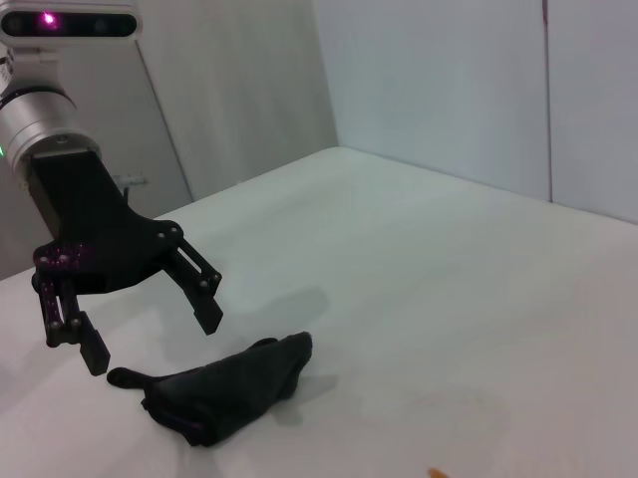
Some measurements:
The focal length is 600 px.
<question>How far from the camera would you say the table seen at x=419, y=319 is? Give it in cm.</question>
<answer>50.0 cm, roughly.</answer>
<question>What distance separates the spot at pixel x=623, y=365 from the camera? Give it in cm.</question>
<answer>Estimated at 40.7 cm.</answer>
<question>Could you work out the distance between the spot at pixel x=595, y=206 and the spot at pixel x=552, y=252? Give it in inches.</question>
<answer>Approximately 3.0 in.</answer>
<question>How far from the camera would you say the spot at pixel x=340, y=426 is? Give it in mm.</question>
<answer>Looks like 405 mm.</answer>
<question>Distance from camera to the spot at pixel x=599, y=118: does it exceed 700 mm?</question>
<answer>No</answer>
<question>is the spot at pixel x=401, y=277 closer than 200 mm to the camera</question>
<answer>No</answer>
